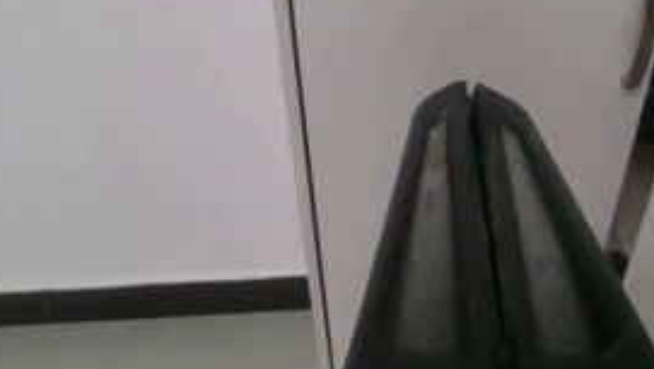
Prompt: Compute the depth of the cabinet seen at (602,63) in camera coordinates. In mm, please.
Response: 499 mm

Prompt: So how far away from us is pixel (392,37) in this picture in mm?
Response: 475 mm

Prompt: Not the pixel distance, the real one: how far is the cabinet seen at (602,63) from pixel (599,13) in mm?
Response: 41 mm

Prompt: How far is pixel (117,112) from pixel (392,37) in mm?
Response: 476 mm

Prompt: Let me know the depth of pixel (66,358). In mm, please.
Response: 1097 mm

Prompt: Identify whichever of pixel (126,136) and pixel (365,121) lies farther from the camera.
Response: Pixel (126,136)

